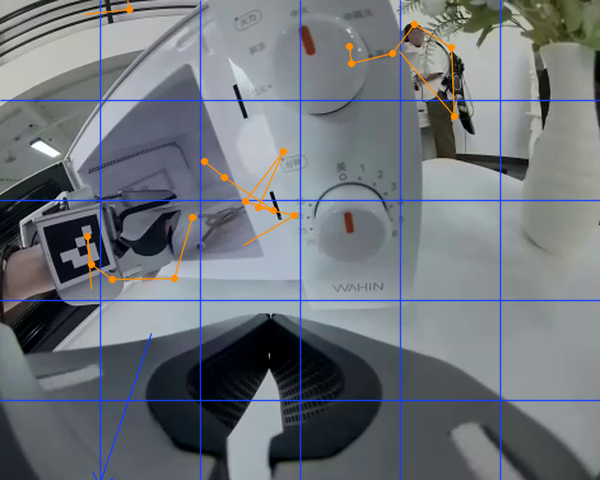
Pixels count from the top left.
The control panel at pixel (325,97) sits 2.4 inches from the camera.
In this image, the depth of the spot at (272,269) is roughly 7.2 inches.
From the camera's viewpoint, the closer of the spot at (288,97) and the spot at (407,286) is the spot at (288,97).
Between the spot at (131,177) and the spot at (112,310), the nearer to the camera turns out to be the spot at (112,310).
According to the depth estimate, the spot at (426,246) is 8.3 inches from the camera.
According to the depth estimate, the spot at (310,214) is 4.2 inches from the camera.
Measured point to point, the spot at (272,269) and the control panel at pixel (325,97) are 6.0 inches apart.
